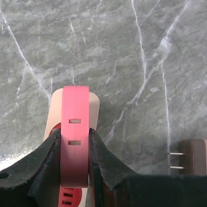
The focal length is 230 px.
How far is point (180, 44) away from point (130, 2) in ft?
0.25

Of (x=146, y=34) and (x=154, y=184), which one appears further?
(x=146, y=34)

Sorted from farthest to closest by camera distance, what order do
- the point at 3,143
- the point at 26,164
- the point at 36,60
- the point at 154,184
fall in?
the point at 36,60 → the point at 3,143 → the point at 26,164 → the point at 154,184

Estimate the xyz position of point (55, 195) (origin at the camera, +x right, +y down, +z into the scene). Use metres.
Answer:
(-0.026, 0.051, 0.120)

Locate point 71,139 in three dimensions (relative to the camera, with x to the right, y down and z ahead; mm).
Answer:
(-18, 21, 128)

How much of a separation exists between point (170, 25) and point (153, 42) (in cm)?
3.0

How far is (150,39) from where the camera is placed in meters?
0.26

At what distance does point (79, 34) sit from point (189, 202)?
243 millimetres

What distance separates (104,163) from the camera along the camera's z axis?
0.299 ft

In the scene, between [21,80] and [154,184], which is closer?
[154,184]

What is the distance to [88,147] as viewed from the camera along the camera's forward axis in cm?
12.8

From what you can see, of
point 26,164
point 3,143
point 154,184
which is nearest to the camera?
point 154,184

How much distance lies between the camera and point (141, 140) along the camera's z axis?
23.2 cm

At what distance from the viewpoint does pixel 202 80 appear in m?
0.25

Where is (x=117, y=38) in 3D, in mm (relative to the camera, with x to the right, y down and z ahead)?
(15, -73, 256)

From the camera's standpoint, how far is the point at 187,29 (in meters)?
0.27

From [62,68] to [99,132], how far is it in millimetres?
80

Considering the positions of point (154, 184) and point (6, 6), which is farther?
point (6, 6)

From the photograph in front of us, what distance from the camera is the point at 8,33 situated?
9.76 inches

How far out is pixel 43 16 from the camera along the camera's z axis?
25.6 centimetres

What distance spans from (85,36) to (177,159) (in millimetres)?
163

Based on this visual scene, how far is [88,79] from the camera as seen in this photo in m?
0.24

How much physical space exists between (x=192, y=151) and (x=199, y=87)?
7.7 centimetres
